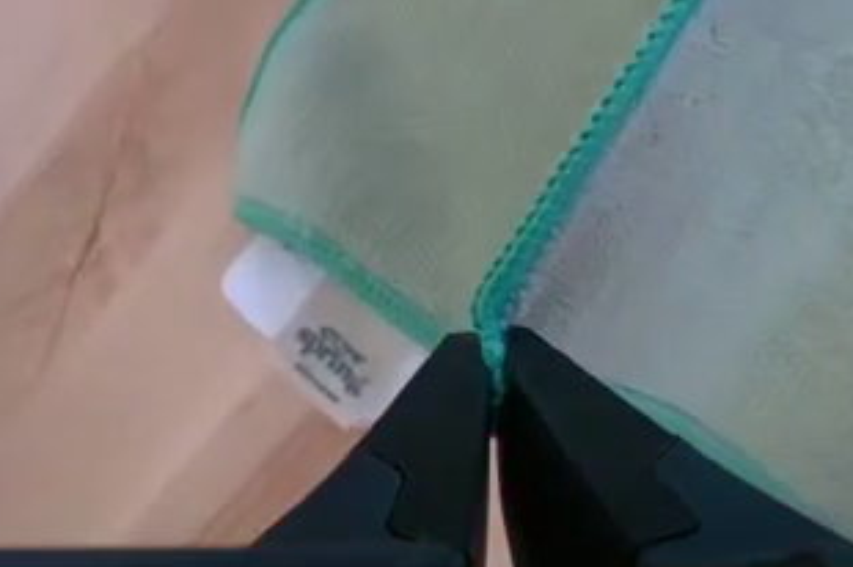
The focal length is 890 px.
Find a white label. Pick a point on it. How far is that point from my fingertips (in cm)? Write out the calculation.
Where the fingertips would meet: pixel (484, 372), depth: about 11.0 cm
White label: pixel (353, 359), depth: about 19.6 cm
Forward = object depth - fingertip depth = 19.6 - 11.0 = 8.6 cm
Right of the fingertips: about -2.1 cm
Down from the fingertips: about 1.2 cm
Straight-line distance = sqrt(forward^2 + right^2 + down^2) = sqrt(8.6^2 + (-2.1)^2 + 1.2^2) = 8.9 cm
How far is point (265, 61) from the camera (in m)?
0.21
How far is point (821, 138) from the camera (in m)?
0.17
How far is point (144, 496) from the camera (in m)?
0.21
